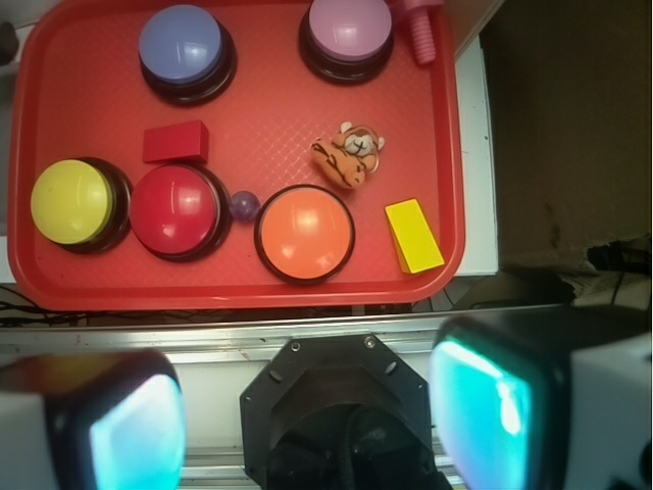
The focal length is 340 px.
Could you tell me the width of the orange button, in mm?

81 millimeters

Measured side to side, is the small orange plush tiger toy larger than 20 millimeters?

Yes

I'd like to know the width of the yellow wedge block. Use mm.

34 millimeters

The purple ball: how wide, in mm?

25 millimeters

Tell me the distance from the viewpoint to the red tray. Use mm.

297 millimeters

